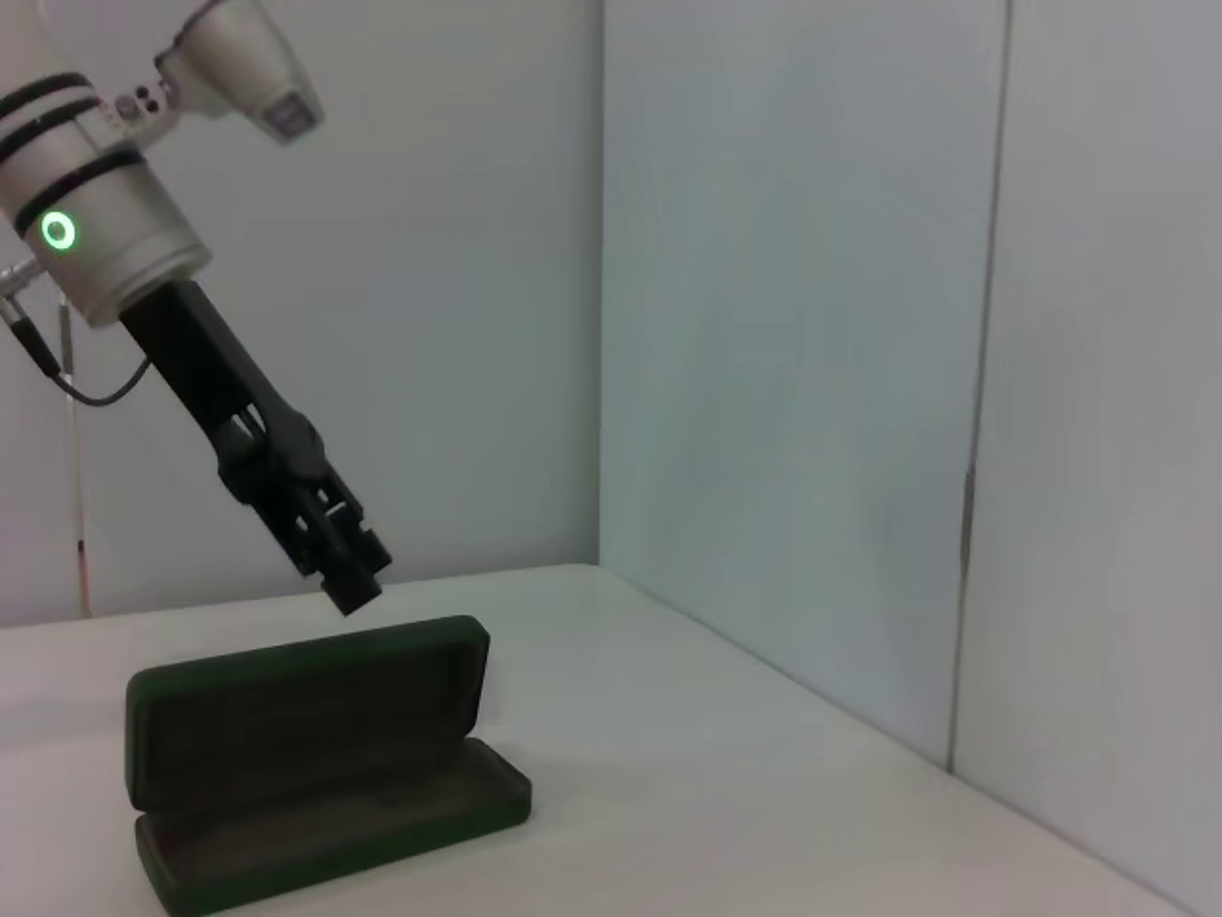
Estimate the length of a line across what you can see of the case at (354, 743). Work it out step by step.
Physical size ≈ 15.4 cm
Edge pixels: (134, 804), (479, 709)
Size in the image = √((479 − 134)² + (804 − 709)²) = 358 px
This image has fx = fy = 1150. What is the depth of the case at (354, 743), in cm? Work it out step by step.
Distance from the camera = focal length × physical size / size in the image = 1150 × 15.4 / 358 = 49.5 cm
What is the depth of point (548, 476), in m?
0.910
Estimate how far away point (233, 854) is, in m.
0.477
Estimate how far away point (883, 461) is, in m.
0.611
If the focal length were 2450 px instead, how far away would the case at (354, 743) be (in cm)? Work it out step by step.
Distance from the camera = focal length × physical size / size in the image = 2450 × 15.4 / 358 = 105.4 cm
